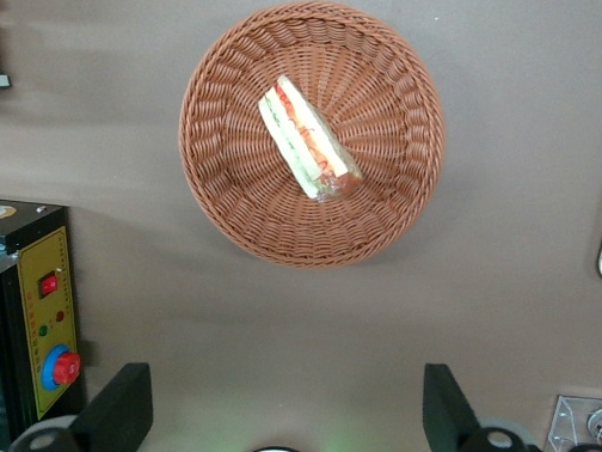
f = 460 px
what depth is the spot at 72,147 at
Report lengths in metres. It's roughly 0.598 metres from the lens.
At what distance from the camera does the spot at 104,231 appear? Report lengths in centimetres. 63.1 centimetres or so.
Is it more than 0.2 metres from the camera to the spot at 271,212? yes
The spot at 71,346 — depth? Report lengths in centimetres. It's about 65.4 centimetres away.
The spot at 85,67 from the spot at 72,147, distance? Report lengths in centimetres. roughly 10.1 centimetres
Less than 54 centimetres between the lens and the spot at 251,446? no
